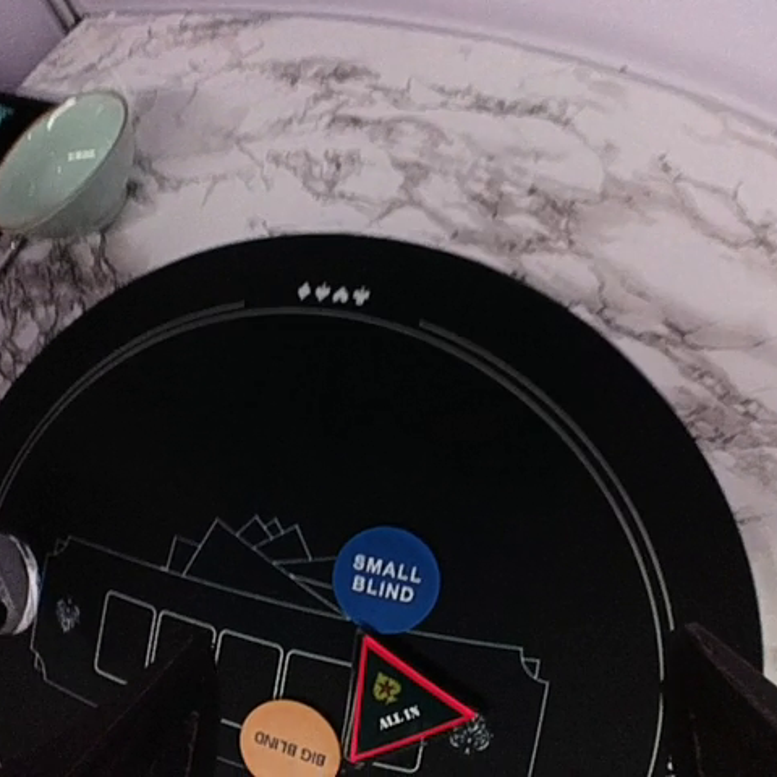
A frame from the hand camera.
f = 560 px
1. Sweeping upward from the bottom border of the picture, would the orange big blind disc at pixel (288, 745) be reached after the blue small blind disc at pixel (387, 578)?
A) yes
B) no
B) no
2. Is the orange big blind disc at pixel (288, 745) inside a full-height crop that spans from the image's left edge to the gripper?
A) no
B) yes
B) yes
